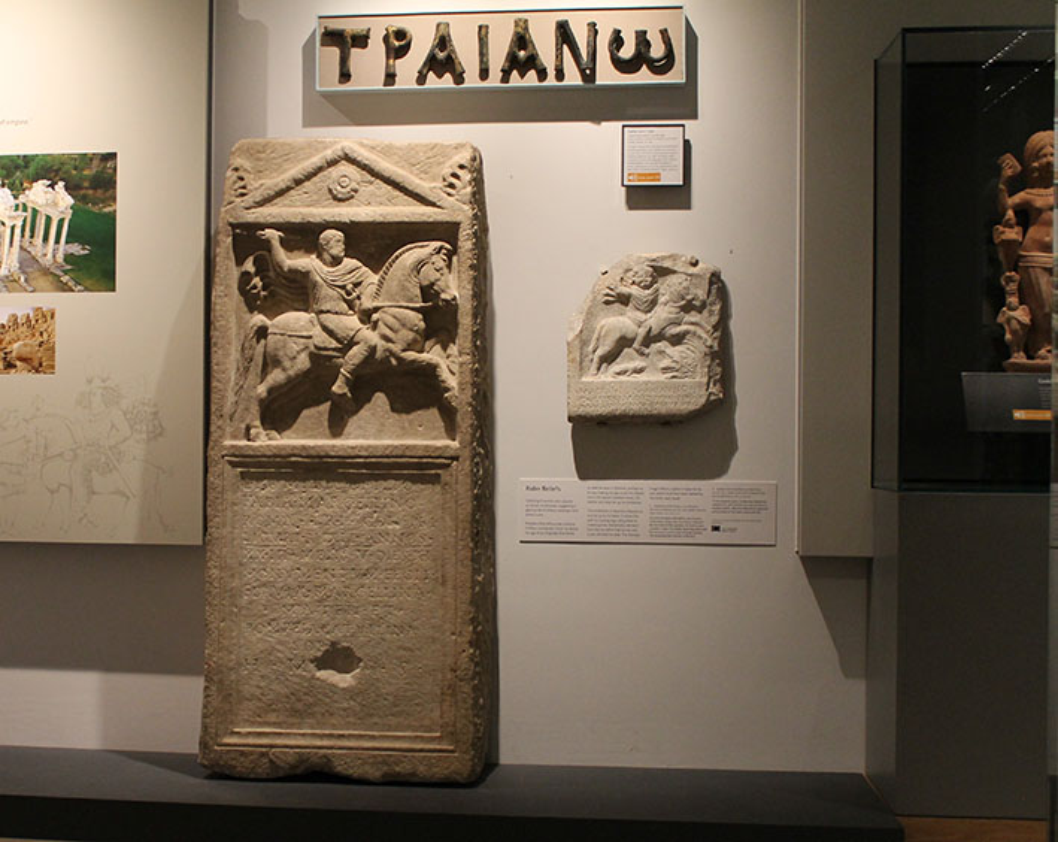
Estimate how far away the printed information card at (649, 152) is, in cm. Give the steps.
Edge pixels: (653, 124), (653, 186)
Real size ≈ 21.3 cm
Size in the image = 186 − 124 = 62 px
Focal length ≈ 1100 px
Distance from the camera = focal length × real size / size in the image = 1100 × 21.3 / 62 = 377.9 cm
